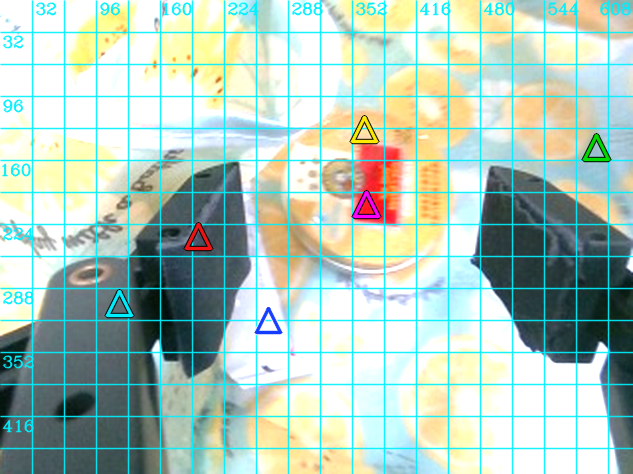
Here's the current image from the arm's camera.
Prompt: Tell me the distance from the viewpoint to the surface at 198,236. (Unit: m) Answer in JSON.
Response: {"answer_m": 0.080}

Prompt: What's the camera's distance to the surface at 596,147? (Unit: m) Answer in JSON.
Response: {"answer_m": 0.219}

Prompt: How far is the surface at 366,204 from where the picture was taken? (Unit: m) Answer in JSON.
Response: {"answer_m": 0.172}

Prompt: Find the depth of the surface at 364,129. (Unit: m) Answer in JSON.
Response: {"answer_m": 0.185}

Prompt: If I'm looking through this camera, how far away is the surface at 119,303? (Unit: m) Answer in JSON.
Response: {"answer_m": 0.069}

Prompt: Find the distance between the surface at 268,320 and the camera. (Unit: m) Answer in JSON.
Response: {"answer_m": 0.171}

